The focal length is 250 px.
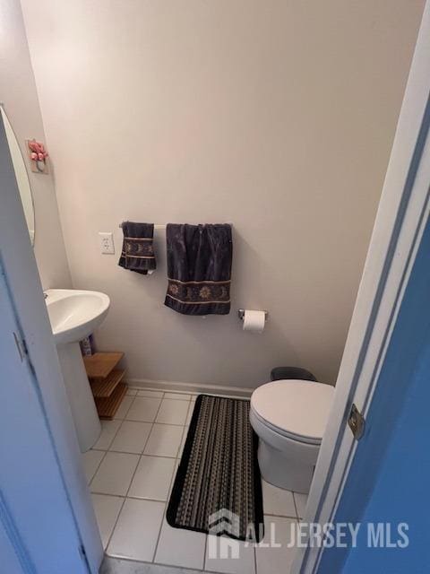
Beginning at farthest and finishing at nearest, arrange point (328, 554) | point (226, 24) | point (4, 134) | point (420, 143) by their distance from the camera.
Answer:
point (226, 24), point (328, 554), point (4, 134), point (420, 143)

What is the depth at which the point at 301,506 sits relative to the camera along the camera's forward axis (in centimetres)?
115

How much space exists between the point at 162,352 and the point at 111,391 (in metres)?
0.39

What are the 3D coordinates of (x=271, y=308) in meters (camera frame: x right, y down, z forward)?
(0.34, 0.13, 1.49)

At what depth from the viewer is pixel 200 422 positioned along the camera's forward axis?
1.53 metres

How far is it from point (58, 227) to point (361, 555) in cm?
179

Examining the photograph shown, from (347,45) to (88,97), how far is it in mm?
1206

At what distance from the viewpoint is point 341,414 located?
511 mm

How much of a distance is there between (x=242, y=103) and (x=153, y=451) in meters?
1.84

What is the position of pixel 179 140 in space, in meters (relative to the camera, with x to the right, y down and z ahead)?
(-0.18, -0.74, 1.25)

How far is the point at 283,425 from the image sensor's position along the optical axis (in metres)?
1.02

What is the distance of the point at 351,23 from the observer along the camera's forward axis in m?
1.02

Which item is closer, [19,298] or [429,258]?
[429,258]

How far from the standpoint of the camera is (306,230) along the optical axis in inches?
51.8

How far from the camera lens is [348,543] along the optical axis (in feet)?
1.79

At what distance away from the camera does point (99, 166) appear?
133 centimetres

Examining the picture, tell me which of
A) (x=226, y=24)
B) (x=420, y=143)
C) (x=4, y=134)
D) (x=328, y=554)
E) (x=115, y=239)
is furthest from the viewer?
(x=115, y=239)

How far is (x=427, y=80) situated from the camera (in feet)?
1.05

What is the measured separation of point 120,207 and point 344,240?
124 cm

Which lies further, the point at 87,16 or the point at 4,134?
the point at 87,16

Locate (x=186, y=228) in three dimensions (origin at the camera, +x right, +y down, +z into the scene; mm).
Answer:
(-151, -314, 1325)

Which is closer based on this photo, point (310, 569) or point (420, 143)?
point (420, 143)

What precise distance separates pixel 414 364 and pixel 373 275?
0.15 m
